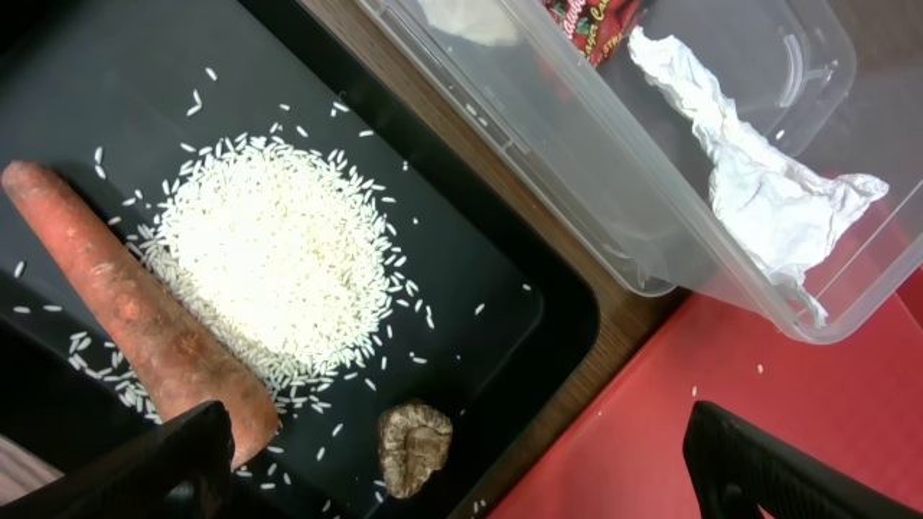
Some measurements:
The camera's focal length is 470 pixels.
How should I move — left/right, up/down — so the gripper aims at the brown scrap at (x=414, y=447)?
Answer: Left: 2.1 centimeters; down: 10.0 centimeters
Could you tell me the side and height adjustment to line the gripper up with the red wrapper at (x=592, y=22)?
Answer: Right: 6.0 centimeters; up: 7.7 centimeters
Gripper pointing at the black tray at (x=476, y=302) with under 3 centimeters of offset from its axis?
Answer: No
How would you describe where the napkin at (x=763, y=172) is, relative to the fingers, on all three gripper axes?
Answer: Right: 12.9 centimeters; up: 1.9 centimeters; forward: 12.5 centimeters
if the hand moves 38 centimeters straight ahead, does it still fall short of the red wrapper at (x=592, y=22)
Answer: No
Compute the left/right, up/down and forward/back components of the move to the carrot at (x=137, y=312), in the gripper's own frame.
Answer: Left: 12.7 centimeters; down: 2.6 centimeters; forward: 8.4 centimeters
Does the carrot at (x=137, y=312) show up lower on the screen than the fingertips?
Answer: No
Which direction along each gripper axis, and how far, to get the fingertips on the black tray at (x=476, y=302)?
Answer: Right: 0.8 centimeters; down: 5.1 centimeters; forward: 13.3 centimeters
